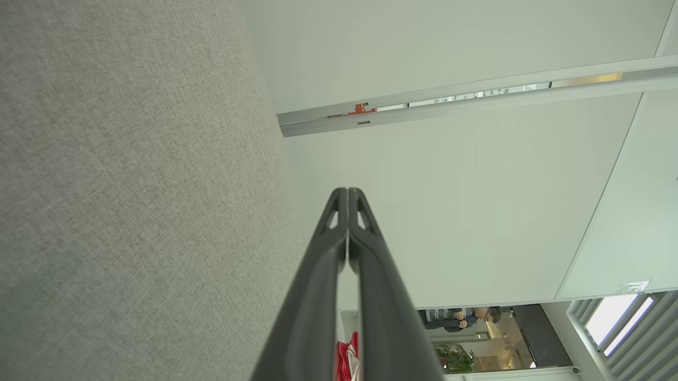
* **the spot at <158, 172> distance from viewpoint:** 7.0 inches.
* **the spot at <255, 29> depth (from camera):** 25.0 inches.
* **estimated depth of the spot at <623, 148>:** 29.1 inches.
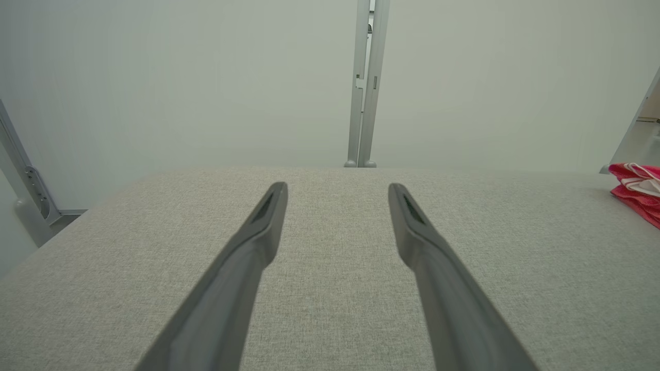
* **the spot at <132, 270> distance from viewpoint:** 10.0 inches.
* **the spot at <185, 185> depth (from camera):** 16.4 inches.
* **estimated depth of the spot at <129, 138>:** 29.4 inches.
